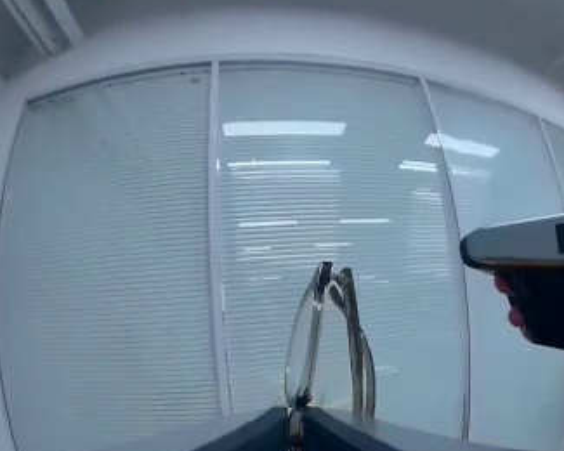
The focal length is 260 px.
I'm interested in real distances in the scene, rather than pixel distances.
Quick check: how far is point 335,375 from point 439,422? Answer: 577 mm
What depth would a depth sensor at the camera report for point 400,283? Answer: 990 mm
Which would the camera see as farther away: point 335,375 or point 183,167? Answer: point 183,167
